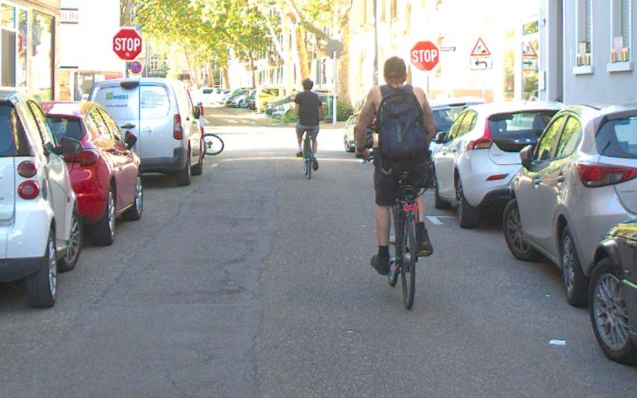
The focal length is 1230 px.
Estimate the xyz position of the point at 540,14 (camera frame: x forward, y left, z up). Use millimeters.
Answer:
(27940, -5106, 4047)

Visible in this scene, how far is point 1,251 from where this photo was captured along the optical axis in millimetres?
8695

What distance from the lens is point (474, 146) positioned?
14.6 meters

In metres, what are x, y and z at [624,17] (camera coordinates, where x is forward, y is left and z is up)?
(21.82, -5.48, 3.09)

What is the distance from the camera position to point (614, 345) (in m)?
7.54

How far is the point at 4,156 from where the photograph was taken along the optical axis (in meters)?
8.85

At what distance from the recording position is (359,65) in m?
68.1

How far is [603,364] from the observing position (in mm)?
7316

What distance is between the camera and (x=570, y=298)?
31.3 feet

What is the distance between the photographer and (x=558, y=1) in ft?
89.5

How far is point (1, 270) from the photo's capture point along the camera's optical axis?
28.8 ft

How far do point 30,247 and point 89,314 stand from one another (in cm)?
64

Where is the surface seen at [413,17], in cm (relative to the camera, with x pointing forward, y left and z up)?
(6552, -513, 929)
